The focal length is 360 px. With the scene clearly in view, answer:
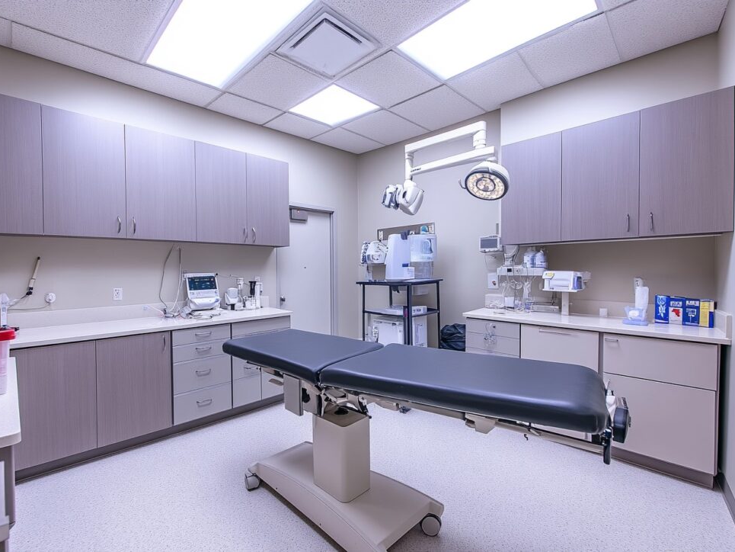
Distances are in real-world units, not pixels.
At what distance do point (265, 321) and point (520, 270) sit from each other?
7.62 ft

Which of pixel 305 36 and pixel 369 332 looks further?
pixel 369 332

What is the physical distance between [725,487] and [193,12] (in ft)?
13.6

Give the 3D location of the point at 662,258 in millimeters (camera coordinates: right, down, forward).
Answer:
(2211, -134, 2774)

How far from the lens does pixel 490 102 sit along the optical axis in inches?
134

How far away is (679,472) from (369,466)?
197 cm

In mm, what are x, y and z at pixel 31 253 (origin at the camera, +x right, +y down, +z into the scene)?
(-2432, -162, 2588)

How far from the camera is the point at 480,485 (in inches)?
86.6

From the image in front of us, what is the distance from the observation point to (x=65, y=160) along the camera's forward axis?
97.2 inches

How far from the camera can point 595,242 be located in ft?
9.69

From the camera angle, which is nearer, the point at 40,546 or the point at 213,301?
the point at 40,546

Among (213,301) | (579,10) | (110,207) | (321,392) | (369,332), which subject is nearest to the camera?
(321,392)

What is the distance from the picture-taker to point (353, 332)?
4868 millimetres

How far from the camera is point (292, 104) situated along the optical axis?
11.0 feet

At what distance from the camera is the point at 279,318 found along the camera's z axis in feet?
11.2

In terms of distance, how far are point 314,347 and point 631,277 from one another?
8.49 ft

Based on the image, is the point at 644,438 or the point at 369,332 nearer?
the point at 644,438

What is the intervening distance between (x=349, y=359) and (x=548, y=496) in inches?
58.7

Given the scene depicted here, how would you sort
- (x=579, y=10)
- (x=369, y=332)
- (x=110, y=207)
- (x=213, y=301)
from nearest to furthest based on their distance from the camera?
1. (x=579, y=10)
2. (x=110, y=207)
3. (x=213, y=301)
4. (x=369, y=332)

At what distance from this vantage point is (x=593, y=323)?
261 cm

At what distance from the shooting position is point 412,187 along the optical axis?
223 cm

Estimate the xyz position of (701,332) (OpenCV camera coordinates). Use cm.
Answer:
(201, 34, 223)

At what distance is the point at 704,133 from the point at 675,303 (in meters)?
1.09
